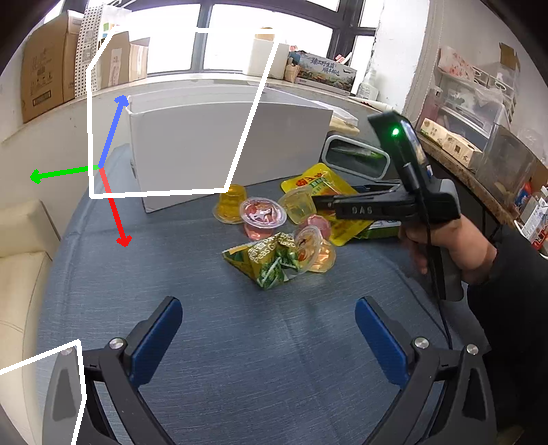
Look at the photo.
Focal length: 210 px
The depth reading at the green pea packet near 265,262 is 168 mm.
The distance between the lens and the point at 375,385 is 127 mm.
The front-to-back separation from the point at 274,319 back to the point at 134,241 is 26 mm.
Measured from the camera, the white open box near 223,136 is 215 mm away.
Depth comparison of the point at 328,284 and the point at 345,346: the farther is the point at 328,284.
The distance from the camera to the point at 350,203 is 191 mm.
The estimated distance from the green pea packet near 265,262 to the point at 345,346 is 99 mm.
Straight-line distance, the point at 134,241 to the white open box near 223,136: 151 mm.
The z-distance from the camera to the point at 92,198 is 221 mm.
